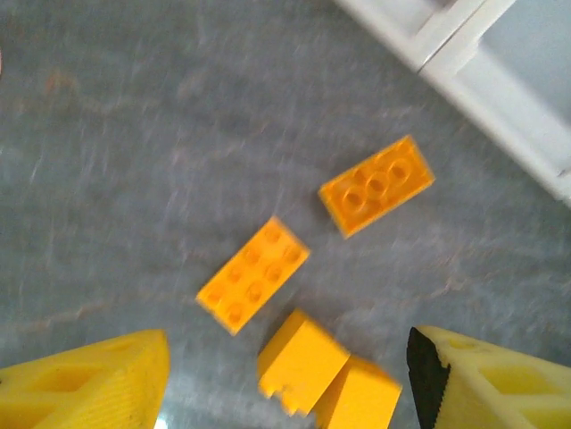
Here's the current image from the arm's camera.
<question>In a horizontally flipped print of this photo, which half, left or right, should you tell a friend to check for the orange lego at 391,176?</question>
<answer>left</answer>
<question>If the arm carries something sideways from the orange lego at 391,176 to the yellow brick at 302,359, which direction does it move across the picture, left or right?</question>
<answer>left</answer>
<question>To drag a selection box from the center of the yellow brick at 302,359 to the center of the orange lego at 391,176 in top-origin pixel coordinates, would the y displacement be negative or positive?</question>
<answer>negative</answer>
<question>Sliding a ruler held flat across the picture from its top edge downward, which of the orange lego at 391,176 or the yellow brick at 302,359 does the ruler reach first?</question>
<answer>the orange lego</answer>
